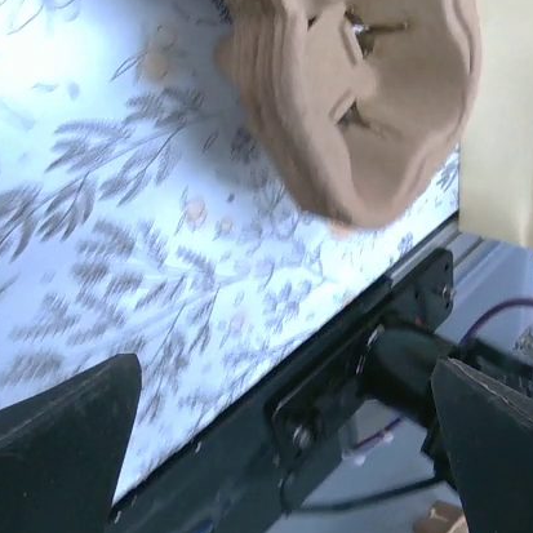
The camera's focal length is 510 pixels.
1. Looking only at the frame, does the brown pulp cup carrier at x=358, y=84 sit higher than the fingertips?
yes
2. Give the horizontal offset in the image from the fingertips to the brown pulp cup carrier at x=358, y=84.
right by 3.0cm
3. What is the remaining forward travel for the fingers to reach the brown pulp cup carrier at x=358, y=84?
approx. 14.2cm
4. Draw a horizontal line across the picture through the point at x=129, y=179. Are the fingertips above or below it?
below
